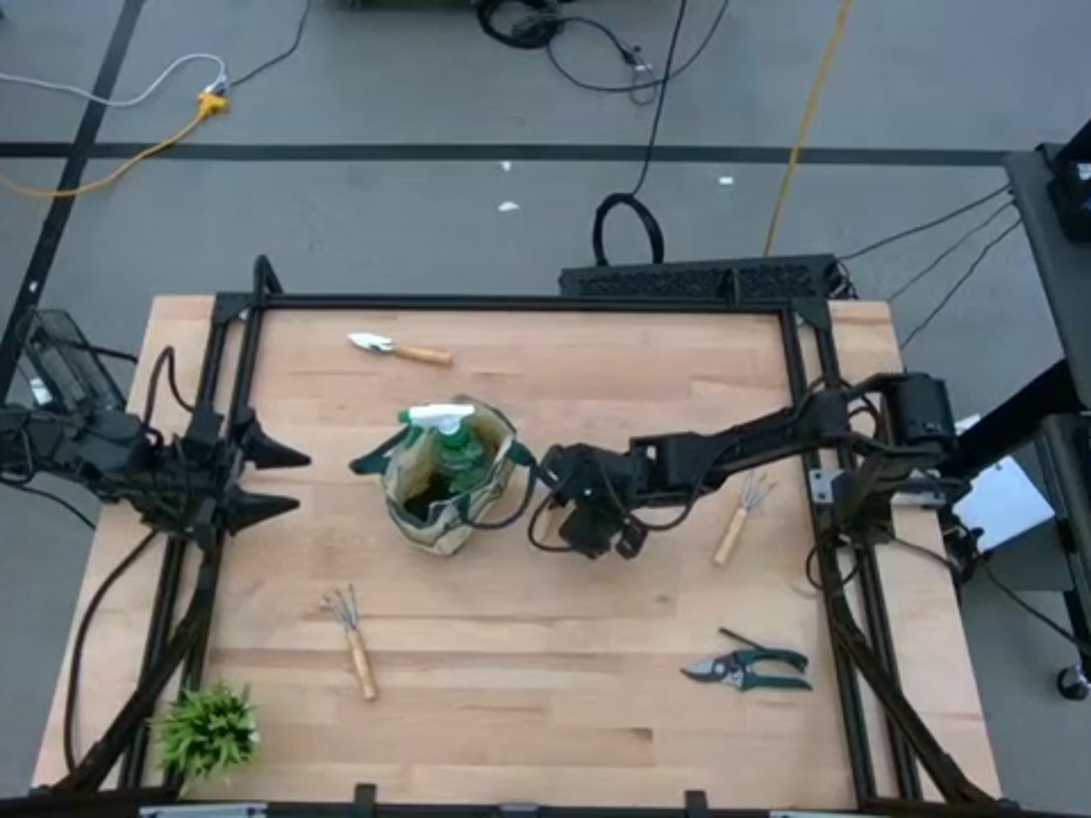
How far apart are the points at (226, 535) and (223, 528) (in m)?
0.018
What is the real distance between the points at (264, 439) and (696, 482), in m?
0.494
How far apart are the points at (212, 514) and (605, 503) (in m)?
0.459
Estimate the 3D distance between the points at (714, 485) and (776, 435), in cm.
10.6
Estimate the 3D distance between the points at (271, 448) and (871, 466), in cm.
68.2
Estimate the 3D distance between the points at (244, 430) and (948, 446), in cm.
75.1
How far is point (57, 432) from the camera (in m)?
0.804
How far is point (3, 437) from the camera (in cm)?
84.3
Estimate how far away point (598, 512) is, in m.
0.916
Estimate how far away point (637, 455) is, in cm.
85.1
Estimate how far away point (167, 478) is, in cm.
78.8
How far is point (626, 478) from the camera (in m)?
0.848
